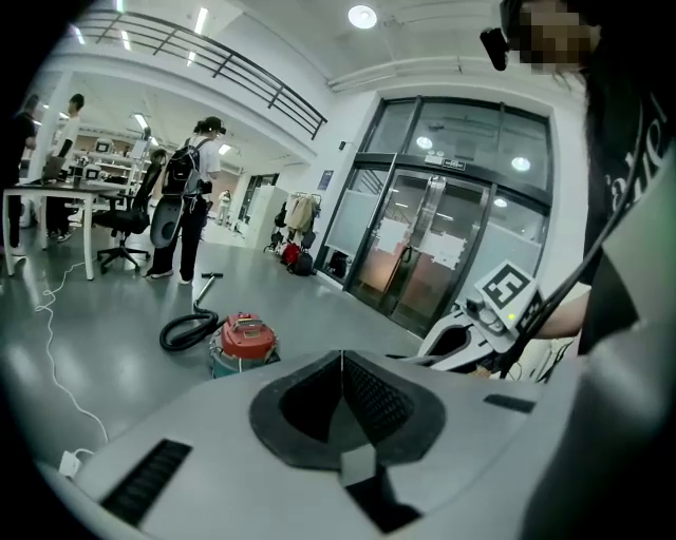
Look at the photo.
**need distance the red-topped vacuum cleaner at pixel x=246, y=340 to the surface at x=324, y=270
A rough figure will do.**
2.9m

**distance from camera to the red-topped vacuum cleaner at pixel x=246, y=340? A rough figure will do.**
0.6m

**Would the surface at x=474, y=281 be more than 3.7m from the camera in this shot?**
no

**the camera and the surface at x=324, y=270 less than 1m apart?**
no

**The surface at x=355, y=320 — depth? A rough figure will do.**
2.1m

